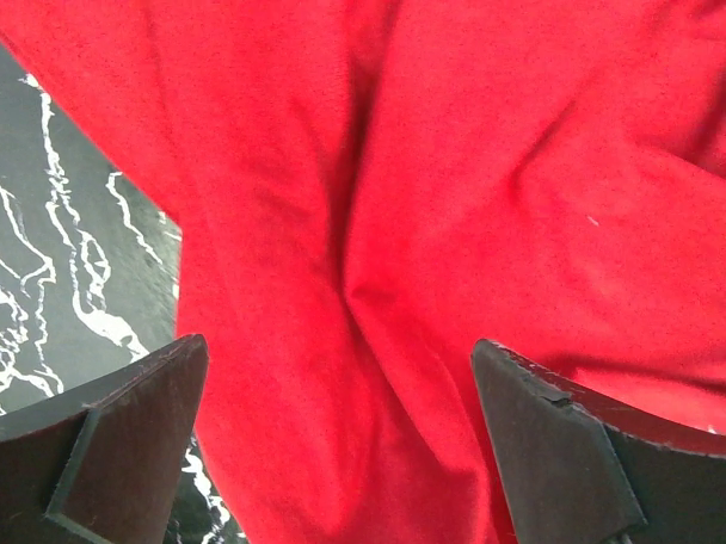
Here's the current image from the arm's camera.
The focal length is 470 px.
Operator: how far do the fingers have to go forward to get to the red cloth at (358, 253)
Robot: about 0.07 m
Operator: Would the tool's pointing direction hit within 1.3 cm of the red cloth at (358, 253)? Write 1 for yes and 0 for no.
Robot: 0
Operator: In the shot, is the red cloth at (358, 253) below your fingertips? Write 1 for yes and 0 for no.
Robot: 0
